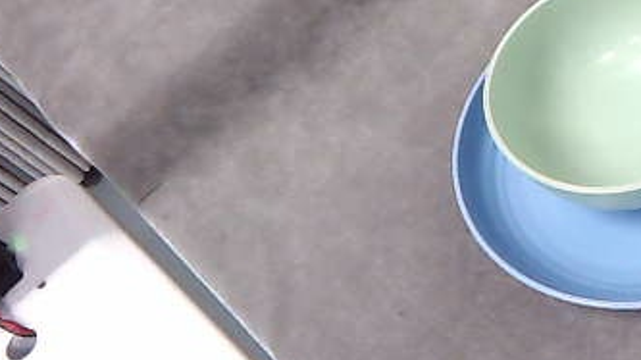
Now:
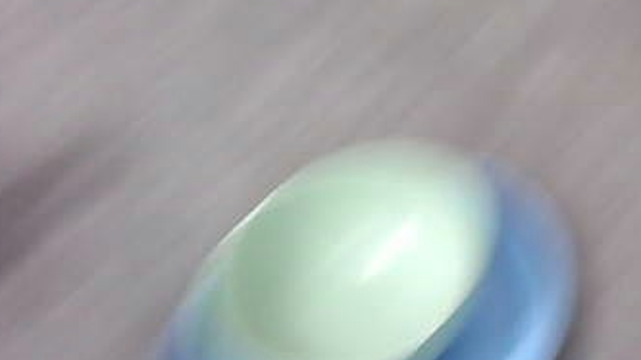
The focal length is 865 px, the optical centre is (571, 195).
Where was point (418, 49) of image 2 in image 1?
out of view
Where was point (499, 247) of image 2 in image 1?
out of view
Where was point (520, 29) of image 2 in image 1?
out of view
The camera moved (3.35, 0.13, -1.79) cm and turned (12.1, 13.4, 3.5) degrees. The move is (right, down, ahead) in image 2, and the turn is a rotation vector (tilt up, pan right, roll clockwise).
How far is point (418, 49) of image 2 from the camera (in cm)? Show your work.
Match in image 1: out of view, so can't triangulate
Estimated depth ~ 62.6 cm
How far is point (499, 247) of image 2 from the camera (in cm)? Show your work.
Match in image 1: out of view, so can't triangulate
Estimated depth ~ 48.7 cm
